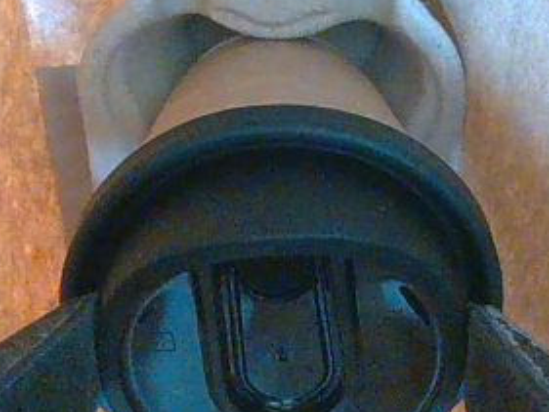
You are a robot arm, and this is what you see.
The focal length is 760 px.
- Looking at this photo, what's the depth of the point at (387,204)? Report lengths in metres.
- 0.125 m.
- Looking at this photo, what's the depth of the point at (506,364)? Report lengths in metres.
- 0.113 m.
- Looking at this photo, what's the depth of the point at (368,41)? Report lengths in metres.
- 0.225 m.
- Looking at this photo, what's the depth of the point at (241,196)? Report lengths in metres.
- 0.122 m.
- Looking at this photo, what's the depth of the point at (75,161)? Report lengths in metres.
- 0.248 m.
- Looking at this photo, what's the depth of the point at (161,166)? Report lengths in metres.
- 0.129 m.
